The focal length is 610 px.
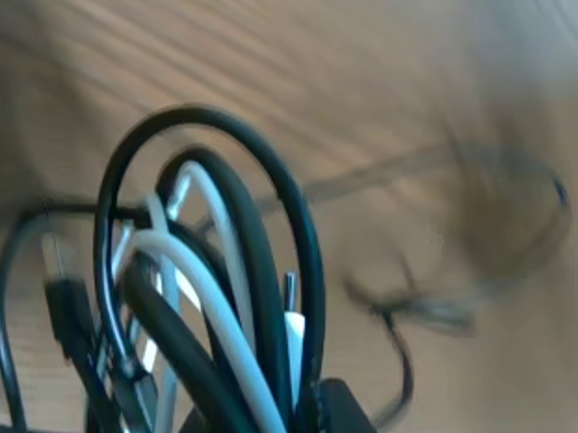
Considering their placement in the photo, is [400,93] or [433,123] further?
[433,123]

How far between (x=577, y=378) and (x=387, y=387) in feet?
1.006

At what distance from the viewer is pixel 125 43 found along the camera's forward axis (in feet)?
0.875

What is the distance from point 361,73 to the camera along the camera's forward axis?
387 mm

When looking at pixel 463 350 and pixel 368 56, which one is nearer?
pixel 368 56

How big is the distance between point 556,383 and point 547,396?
25 millimetres

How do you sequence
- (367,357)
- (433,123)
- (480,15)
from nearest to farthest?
(367,357) < (433,123) < (480,15)

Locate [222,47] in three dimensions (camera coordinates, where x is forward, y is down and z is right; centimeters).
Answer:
(30.7, -8.7, -3.4)

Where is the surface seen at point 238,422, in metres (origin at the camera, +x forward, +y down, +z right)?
(0.075, 0.025, -0.006)

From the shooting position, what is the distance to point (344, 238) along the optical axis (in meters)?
0.363

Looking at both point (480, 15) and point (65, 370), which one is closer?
point (65, 370)

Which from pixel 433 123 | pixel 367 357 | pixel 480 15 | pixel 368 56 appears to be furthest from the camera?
pixel 480 15

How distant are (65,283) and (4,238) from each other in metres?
0.030

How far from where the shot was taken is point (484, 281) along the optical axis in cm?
47.8

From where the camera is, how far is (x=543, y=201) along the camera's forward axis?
570 millimetres

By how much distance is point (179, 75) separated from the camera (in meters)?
0.286

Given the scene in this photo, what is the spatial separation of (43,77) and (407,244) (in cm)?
25.8

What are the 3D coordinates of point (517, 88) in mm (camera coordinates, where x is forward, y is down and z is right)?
(551, -118, 209)

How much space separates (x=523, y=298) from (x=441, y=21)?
0.244 m

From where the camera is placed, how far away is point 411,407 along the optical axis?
399 millimetres

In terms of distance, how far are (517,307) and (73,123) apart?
1.333 ft

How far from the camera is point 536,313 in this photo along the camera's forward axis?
540 mm

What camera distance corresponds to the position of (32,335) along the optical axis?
229 millimetres
